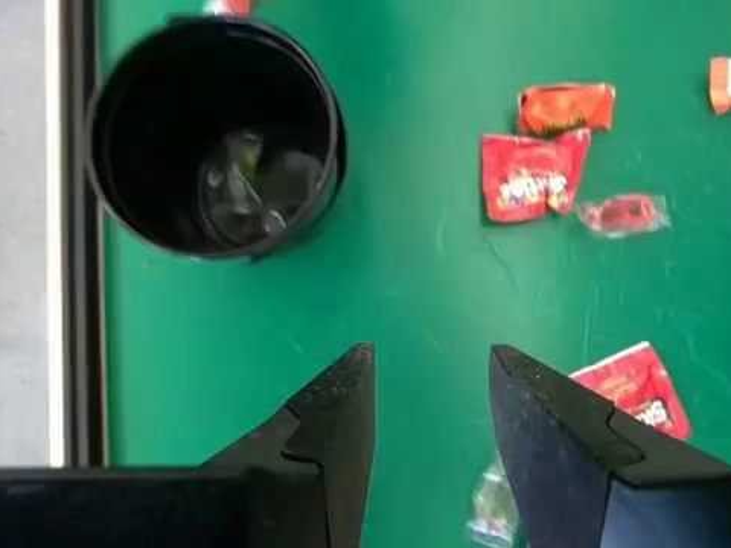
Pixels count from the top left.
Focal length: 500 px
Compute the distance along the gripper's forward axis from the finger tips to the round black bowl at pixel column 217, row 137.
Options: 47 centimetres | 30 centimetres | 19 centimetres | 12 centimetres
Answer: 30 centimetres
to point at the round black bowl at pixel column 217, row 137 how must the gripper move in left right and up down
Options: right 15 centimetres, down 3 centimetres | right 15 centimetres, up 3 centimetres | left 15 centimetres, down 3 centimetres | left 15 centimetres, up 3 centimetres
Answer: left 15 centimetres, up 3 centimetres
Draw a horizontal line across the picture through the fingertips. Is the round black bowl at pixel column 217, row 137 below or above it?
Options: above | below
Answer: above
